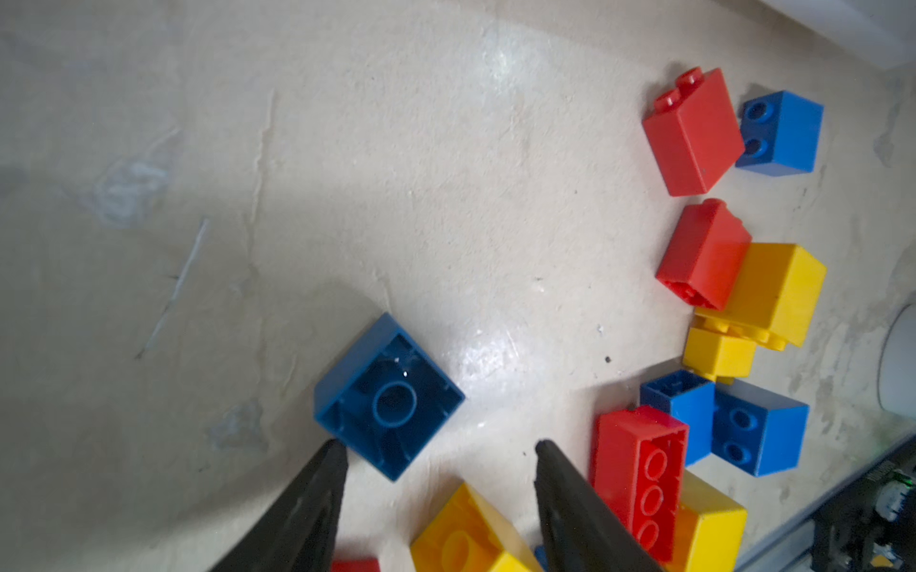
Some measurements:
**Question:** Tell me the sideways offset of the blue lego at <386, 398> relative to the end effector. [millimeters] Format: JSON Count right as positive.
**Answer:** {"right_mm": -16}

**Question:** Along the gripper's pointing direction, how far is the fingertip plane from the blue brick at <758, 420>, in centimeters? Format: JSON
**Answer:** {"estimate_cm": 5}

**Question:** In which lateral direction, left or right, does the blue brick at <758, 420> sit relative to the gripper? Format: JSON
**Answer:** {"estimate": "right"}

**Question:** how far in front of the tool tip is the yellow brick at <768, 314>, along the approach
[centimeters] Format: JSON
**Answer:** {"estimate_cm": 6}

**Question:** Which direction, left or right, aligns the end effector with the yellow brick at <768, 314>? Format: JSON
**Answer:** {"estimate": "right"}

